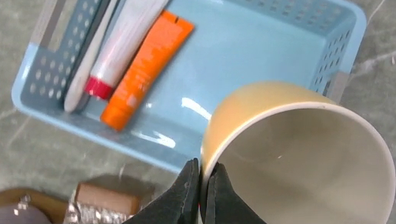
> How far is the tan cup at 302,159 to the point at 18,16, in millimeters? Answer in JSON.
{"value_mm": 395}
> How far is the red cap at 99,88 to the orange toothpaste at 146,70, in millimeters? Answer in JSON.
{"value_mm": 57}
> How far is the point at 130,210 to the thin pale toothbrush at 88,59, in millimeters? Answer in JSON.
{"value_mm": 186}
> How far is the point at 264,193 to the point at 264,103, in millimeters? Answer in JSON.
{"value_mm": 75}
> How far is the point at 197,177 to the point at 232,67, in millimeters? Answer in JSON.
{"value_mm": 292}
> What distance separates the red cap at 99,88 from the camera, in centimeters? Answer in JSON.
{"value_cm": 38.3}
